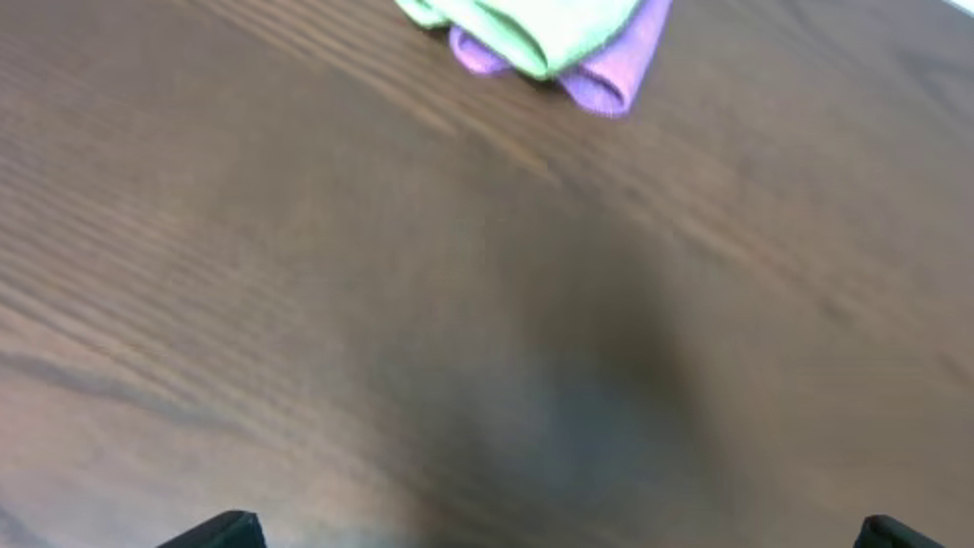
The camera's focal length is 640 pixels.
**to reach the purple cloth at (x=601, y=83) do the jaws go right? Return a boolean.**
true

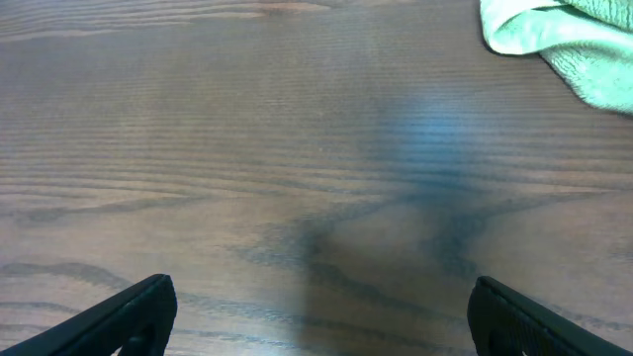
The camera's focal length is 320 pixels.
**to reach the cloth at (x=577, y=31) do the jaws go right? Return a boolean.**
true

